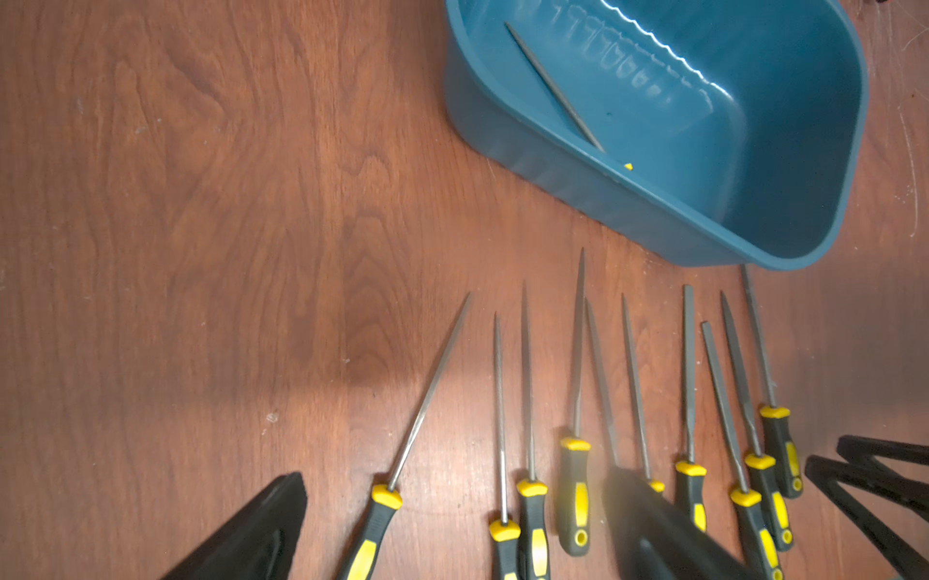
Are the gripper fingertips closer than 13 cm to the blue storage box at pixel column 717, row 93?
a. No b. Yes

a

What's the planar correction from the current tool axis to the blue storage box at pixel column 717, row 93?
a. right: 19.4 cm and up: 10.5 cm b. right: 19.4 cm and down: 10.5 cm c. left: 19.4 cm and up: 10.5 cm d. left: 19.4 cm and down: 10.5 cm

a

